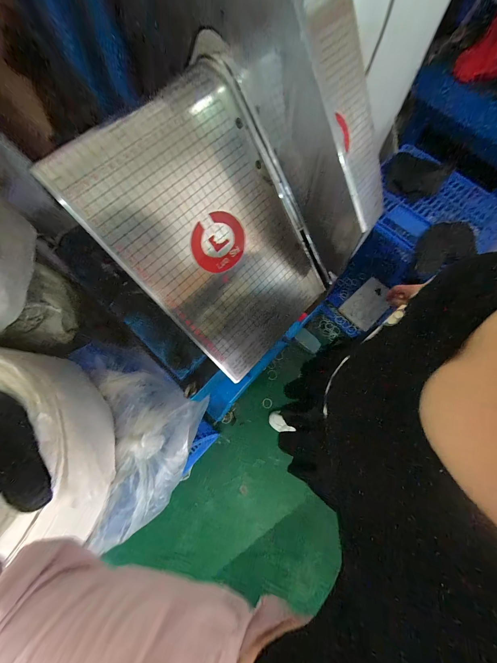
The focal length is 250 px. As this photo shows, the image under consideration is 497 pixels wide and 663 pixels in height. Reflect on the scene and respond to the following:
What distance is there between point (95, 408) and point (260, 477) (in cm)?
86.4

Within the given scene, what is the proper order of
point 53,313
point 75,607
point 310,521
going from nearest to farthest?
point 75,607
point 53,313
point 310,521

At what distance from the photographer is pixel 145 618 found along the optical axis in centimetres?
20.0

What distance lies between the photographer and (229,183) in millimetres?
318

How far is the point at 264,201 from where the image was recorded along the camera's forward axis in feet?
1.13

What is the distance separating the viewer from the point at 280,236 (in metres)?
0.38

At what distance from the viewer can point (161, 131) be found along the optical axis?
0.27 meters

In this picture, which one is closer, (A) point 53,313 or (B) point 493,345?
(B) point 493,345

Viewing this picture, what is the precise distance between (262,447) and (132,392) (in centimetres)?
76.6

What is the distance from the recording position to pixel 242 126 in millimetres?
306

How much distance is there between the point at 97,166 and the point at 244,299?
0.23m

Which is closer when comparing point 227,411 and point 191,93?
point 191,93

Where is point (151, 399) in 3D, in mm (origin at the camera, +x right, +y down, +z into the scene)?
(-254, 179, 645)

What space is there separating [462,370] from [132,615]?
0.32 m

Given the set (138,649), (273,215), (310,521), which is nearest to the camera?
(138,649)

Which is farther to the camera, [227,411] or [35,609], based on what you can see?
[227,411]

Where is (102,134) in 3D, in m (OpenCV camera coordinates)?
(-0.147, -0.199, 0.247)

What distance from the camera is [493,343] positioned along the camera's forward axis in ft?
0.54

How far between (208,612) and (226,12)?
1.807ft

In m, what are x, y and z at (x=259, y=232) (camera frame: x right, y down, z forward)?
(0.016, -0.144, 0.358)

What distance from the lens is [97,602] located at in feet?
0.69

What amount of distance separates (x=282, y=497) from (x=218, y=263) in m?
1.15

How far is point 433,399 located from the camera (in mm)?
168
